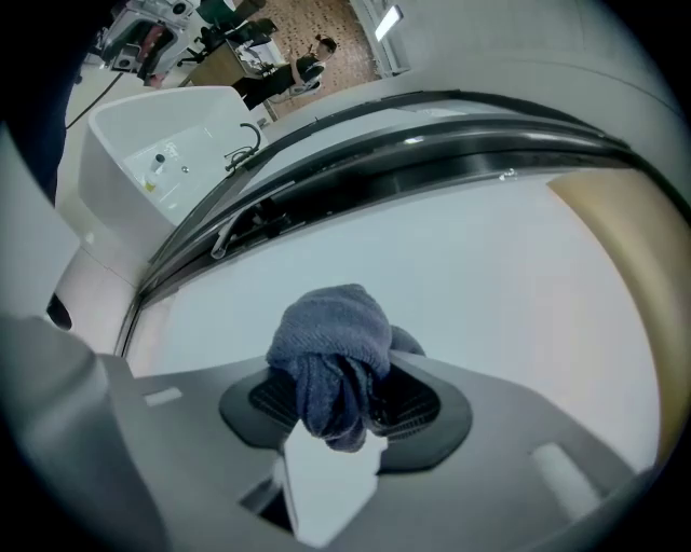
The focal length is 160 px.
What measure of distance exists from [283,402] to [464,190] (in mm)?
267

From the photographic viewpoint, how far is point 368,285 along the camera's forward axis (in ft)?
0.464

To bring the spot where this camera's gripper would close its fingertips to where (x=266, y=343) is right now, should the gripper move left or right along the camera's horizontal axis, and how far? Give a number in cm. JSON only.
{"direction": "left", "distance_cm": 7.3}

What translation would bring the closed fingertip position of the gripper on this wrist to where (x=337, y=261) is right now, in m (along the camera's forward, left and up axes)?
(0.069, 0.002, 0.063)

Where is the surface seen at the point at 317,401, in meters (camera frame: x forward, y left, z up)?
(0.074, 0.015, -0.071)

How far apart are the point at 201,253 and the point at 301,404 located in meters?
0.474

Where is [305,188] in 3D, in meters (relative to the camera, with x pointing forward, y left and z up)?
(0.252, 0.068, 0.140)

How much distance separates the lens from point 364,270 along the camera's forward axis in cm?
15.4

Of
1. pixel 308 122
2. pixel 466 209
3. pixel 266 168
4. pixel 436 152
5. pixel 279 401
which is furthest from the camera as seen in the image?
pixel 308 122

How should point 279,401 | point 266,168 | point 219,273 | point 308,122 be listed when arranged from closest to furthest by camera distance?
point 279,401 < point 219,273 < point 266,168 < point 308,122

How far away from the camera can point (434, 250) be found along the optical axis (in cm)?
13.4

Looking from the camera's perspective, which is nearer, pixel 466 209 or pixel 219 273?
pixel 466 209

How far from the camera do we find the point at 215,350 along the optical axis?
16.6cm

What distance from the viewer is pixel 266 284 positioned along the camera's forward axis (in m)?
0.203

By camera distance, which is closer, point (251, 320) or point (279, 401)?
point (279, 401)

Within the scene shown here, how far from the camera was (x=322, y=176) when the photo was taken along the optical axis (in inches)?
9.55

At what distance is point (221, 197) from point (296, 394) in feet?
5.431

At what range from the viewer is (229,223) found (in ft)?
0.673

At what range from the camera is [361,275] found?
151 mm

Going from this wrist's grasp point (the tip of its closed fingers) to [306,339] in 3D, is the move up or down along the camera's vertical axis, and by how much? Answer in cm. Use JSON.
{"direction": "up", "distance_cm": 2.0}

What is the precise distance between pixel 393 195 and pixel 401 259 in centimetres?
10.3

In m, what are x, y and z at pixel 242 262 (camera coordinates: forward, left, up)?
(0.260, 0.182, 0.015)

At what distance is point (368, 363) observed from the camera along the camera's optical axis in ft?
0.251

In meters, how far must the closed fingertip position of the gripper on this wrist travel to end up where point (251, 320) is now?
0.127

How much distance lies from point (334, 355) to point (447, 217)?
6.58 inches

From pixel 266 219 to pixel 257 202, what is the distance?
0.041 meters

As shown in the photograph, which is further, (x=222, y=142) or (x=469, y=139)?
(x=222, y=142)
